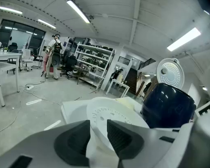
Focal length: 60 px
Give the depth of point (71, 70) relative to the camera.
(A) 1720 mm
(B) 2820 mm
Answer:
(B)
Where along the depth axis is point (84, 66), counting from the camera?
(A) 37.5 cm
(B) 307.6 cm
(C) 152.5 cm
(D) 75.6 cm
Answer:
(B)
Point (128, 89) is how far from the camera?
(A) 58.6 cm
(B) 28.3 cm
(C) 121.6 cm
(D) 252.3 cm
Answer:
(D)
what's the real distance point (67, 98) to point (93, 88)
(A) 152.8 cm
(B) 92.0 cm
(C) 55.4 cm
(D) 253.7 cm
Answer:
(A)
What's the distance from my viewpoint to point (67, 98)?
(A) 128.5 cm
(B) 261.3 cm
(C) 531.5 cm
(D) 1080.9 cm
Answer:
(A)
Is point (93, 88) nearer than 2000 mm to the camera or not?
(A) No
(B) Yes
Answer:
(A)
